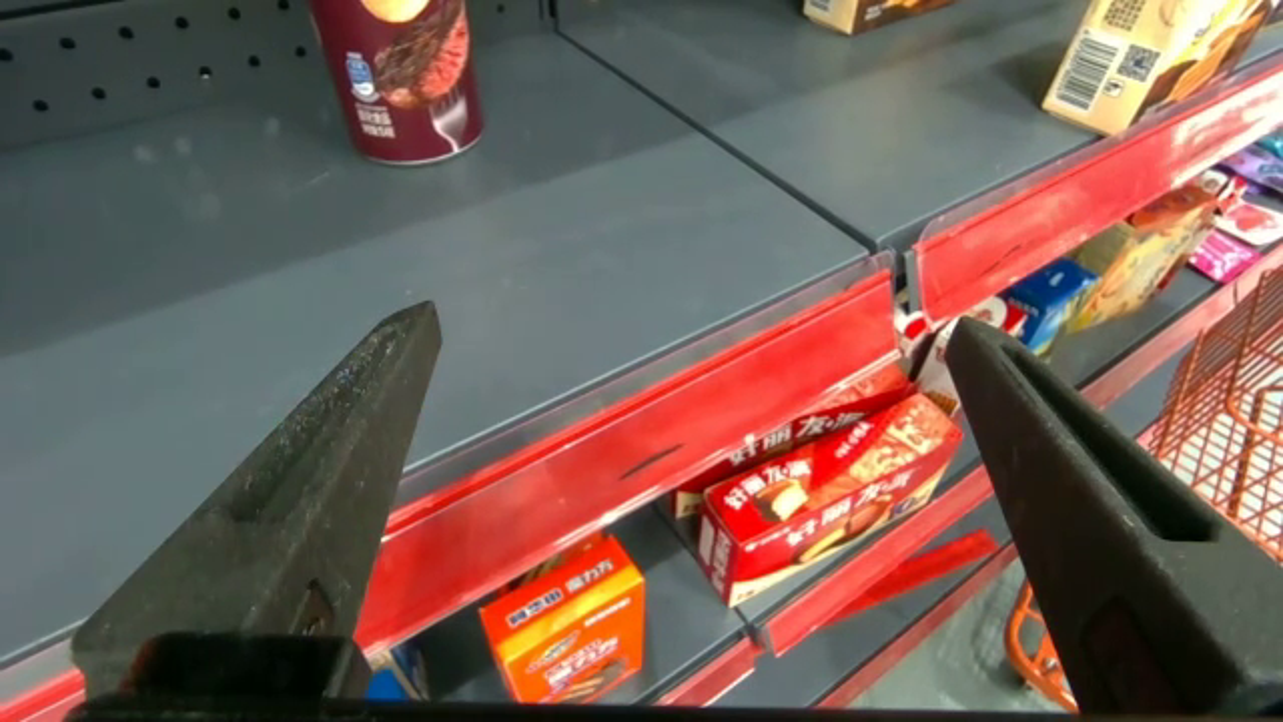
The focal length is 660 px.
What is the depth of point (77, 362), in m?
0.224
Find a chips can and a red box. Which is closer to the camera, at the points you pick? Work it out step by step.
Chips can: at (393, 41), depth: about 26.5 cm
Red box: at (798, 508), depth: about 53.0 cm
Depths: 26.5 < 53.0
Closer to the camera: chips can
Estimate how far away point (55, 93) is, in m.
0.311
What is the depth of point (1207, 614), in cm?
7.0
